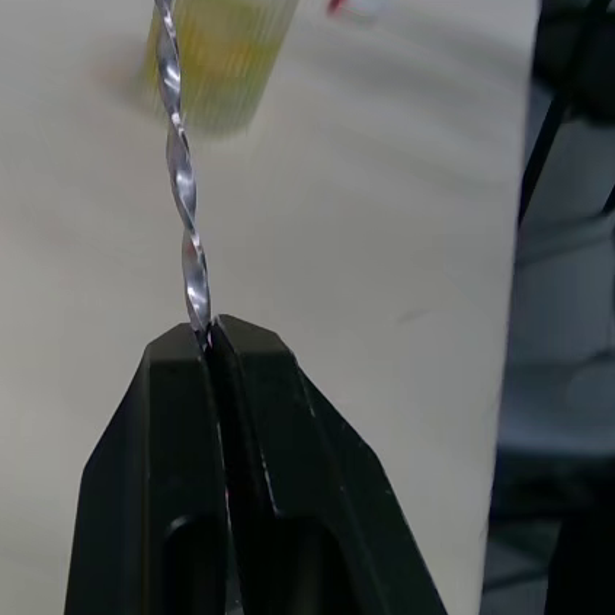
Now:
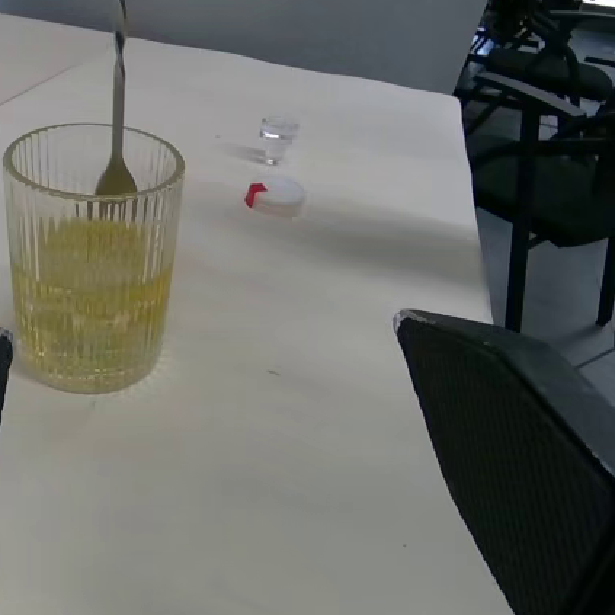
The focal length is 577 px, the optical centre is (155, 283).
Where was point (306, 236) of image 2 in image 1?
[378, 48]
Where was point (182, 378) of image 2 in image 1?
[269, 141]
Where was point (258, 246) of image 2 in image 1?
[336, 50]
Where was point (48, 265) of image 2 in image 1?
[192, 19]
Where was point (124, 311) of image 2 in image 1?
[245, 68]
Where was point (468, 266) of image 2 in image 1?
[515, 96]
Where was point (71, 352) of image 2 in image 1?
[193, 100]
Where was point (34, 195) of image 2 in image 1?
out of view
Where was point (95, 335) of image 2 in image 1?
[217, 86]
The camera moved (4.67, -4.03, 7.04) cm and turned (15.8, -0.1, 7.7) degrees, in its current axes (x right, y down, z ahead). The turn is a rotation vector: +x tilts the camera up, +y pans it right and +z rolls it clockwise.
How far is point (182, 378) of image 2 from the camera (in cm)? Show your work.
In image 1: (269, 141)
Lens distortion: small
Corrected for the turn = (269, 141) rotated by (-15.8, 0.1, -7.7) degrees = (258, 289)
Parallax in y = 289 - 378 = -89 px
Pixels from centre = 289 - 283 = 6 px
Depth = (focal length · move down - pixels from centre · move ahead) / parallax = (577 · (-4.03) - 6 · 7.04) / (-89) = (-2325.31 - 42.24) / (-89) = -2367.55 / (-89) = 26.6 cm
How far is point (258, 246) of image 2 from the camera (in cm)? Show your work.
In image 1: (336, 50)
Lens distortion: small
Corrected for the turn = (336, 50) rotated by (-15.8, 0.1, -7.7) degrees = (304, 200)
Parallax in x = 304 - 258 = 46 px
Pixels from centre = 304 - 155 = 149 px
Depth = (focal length · move right - pixels from centre · move ahead) / parallax = (577 · 4.67 - 149 · 7.04) / 46 = (2694.59 - 1048.96) / 46 = 1645.63 / 46 = 35.8 cm
